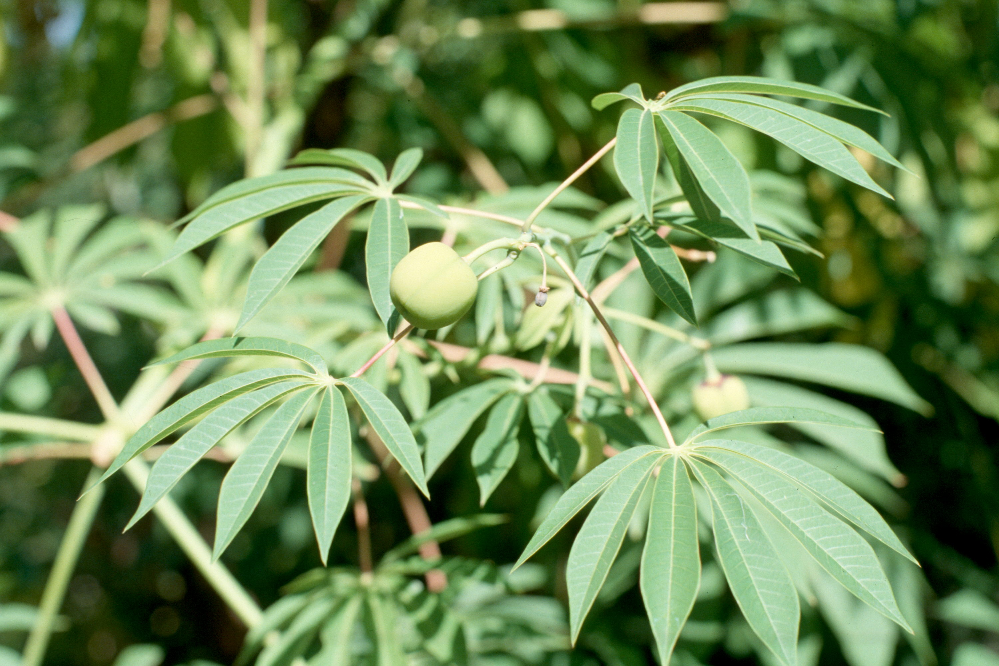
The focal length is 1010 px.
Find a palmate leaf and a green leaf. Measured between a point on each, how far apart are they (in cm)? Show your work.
Palmate leaf: pixel (818, 487), depth ≈ 32.1 cm
Green leaf: pixel (763, 90), depth ≈ 33.8 cm
Difference in the image plane ≈ 13.2 cm
Depth difference = 33.8 − 32.1 = 1.7 cm
Straight-line distance = √(difference in the image plane² + depth difference²) = √(13.2² + 1.7²) = 13.3 cm
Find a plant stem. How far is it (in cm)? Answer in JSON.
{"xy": [617, 346], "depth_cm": 35.0}
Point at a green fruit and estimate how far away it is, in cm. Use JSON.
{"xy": [433, 287], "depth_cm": 32.2}
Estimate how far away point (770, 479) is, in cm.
32.7
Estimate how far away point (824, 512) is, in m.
0.318
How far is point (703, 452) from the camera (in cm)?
34.4
